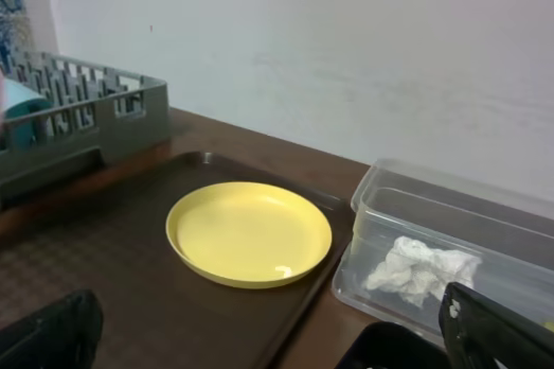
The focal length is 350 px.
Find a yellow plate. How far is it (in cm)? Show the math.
Pixel: (249, 233)
Edges: (167, 235), (331, 235)
Span in the image = 331 - 167 = 164 px
True span ~ 18.1 cm
Distance from the camera = focal length * true span / span in the image = 350 * 18.1 / 164 = 38.6 cm
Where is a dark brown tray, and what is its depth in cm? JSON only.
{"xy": [199, 330], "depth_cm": 28.5}
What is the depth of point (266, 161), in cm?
58.7
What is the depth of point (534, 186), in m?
0.494
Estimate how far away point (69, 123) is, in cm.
45.4
